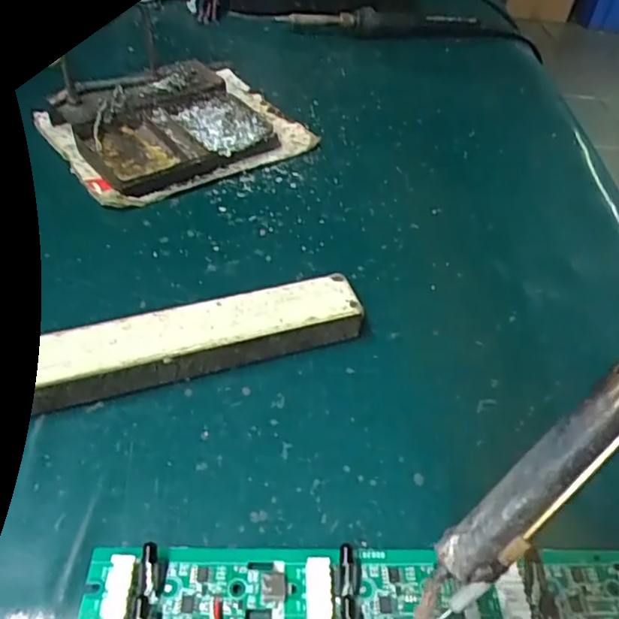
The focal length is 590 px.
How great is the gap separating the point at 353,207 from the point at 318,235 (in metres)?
0.034

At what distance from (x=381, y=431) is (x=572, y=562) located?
0.269ft

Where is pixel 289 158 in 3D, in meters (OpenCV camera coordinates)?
(-0.013, -0.098, 0.381)

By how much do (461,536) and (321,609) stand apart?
5.4 centimetres

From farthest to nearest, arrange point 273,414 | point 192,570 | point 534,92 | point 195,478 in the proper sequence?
point 534,92 → point 273,414 → point 195,478 → point 192,570

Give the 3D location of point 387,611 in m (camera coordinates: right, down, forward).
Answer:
(0.025, 0.097, 0.190)

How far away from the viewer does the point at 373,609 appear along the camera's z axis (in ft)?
0.623

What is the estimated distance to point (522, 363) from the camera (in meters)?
0.272

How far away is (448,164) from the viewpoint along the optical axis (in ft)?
1.282

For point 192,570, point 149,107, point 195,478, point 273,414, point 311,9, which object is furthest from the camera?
point 311,9

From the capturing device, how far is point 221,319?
255mm

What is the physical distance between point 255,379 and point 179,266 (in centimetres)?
8.3

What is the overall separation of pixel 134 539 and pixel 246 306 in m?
0.105

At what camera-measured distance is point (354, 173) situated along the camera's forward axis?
37.2 centimetres

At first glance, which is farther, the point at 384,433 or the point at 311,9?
the point at 311,9

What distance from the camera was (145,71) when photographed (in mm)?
384

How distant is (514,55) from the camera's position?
52.2cm

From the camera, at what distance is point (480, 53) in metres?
0.513

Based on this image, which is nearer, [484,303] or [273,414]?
[273,414]

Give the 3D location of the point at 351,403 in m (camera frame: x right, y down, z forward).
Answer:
(0.018, 0.040, 0.252)

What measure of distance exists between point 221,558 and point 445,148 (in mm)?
306

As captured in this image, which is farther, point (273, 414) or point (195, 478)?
point (273, 414)

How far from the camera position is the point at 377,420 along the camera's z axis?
24.7 cm
